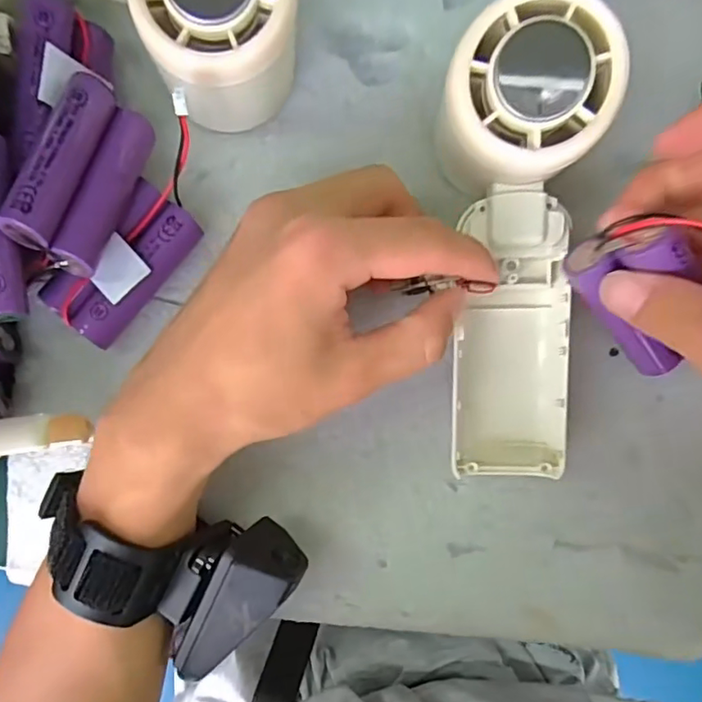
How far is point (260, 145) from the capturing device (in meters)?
0.25

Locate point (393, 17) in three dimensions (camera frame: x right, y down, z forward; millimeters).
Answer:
(16, -135, 258)

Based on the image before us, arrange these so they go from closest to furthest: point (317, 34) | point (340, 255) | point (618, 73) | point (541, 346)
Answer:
point (340, 255), point (618, 73), point (541, 346), point (317, 34)

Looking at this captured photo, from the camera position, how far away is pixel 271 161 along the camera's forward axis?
0.828 ft

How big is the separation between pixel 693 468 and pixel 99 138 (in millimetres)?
276

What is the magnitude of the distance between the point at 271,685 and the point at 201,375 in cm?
23.4

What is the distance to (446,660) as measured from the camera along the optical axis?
0.31 meters

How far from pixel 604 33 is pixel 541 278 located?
7.8 cm

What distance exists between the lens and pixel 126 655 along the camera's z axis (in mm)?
199

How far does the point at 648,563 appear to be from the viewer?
243mm

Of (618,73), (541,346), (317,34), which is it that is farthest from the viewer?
(317,34)

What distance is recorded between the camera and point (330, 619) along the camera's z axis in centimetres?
24.0

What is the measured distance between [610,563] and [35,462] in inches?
10.16

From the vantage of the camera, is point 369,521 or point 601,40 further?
point 369,521

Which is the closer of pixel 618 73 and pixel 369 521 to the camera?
pixel 618 73

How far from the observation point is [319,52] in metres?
0.26

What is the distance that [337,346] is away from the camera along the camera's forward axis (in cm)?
19.0

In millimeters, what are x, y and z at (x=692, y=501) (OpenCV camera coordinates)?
(146, 66, 249)

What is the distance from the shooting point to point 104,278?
223 millimetres

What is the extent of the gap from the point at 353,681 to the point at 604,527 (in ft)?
0.57

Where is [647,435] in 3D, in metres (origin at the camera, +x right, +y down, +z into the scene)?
(0.125, 0.038, 0.249)

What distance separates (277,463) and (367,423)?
4.4 cm

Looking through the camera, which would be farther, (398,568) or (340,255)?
(398,568)
